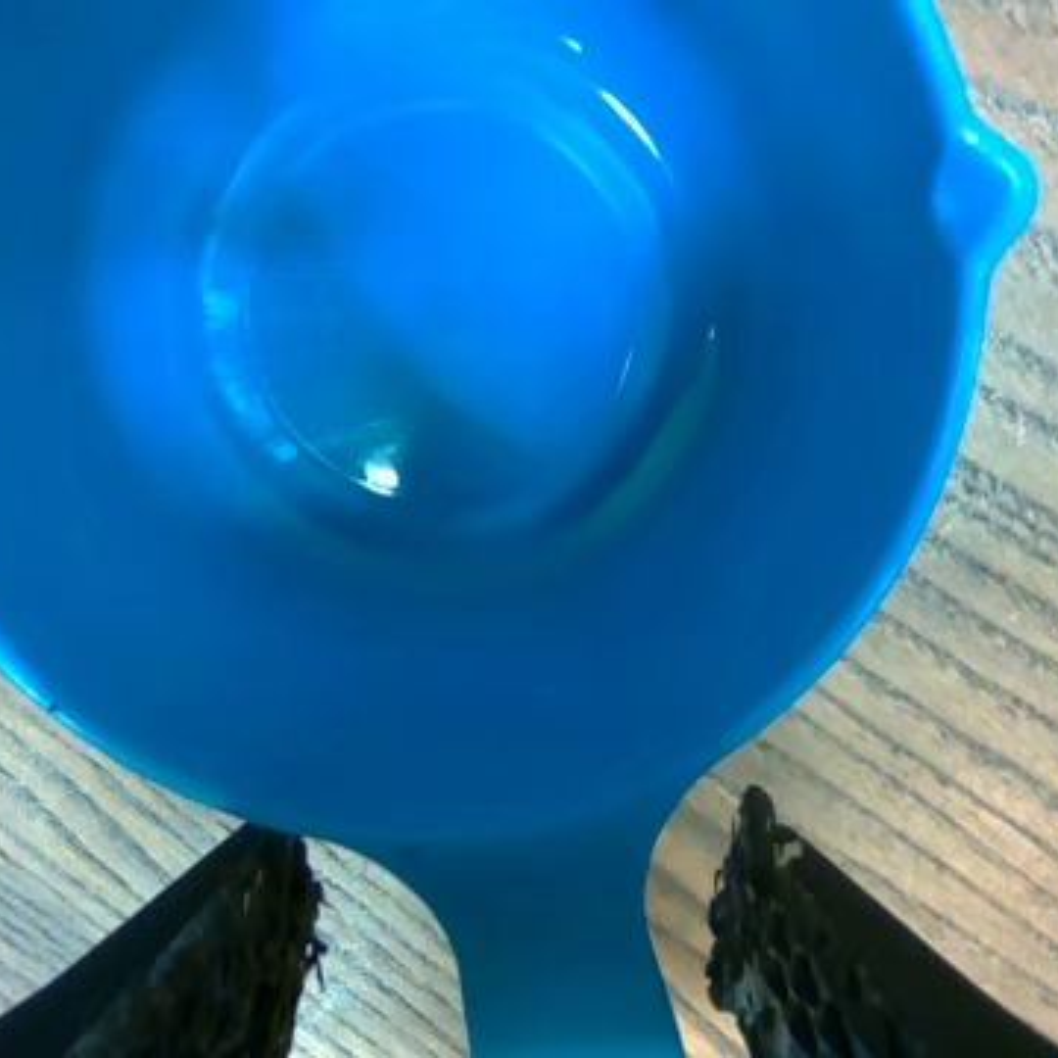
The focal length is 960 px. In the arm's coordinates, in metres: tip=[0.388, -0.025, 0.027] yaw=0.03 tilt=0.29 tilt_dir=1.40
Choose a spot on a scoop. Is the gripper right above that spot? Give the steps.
Scoop: pixel (392, 380)
Spot straight below the gripper: (524, 868)
Offset right in the image ≈ -0.015 m
Offset up in the image ≈ 0.047 m
Image right, in the arm's axes = (cos(yaw), sin(yaw)) = (cos(0.03), sin(0.03)) = (1.000, 0.030)
Image up, in the arm's axes = (-sin(yaw), cos(yaw)) = (-0.030, 1.000)
Move = offset right · image right + offset up · image up = -0.015 · (1.000, 0.030) + 0.047 · (-0.030, 1.000) = (-0.016, 0.047) m
Goal = tip + move = (0.388, -0.025) + (-0.016, 0.047) = (0.372, 0.022) m
Length of the move = √((-0.016)² + 0.047²) = 0.050 m
Lined up (within 0.02 m)? 0.050 ≥ 0.02, so no
